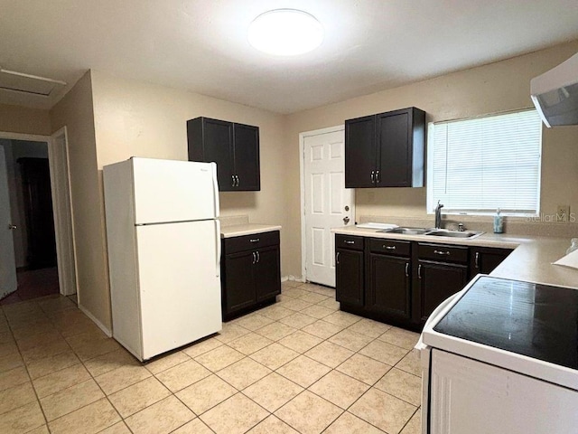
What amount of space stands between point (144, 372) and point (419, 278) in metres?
2.42

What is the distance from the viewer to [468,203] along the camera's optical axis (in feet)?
10.3

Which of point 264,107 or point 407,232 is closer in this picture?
point 407,232

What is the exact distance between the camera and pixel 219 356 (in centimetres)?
257

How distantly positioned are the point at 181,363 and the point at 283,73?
8.95ft

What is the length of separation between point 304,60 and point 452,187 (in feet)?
6.47

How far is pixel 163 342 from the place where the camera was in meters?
2.55

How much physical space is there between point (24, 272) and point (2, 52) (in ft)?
15.2

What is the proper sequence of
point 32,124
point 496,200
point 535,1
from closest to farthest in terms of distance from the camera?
1. point 535,1
2. point 496,200
3. point 32,124

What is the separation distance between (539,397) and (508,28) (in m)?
2.49

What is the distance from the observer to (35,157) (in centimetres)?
577

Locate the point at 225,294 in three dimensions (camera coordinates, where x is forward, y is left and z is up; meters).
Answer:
(3.22, 0.66, -0.81)

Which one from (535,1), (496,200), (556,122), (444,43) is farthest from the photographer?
(496,200)

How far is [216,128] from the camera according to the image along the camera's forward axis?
11.2 feet

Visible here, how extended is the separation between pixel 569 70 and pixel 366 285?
2487mm

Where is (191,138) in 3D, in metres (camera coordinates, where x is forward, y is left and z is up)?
(3.41, 1.07, 0.86)

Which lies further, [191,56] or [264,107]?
[264,107]

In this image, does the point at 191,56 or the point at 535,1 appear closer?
the point at 535,1

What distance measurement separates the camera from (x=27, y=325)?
324 cm

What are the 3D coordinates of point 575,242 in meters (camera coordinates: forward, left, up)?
(1.98, -1.84, -0.17)

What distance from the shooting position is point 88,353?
265cm

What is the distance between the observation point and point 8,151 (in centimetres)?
554

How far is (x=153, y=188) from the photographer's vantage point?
243cm
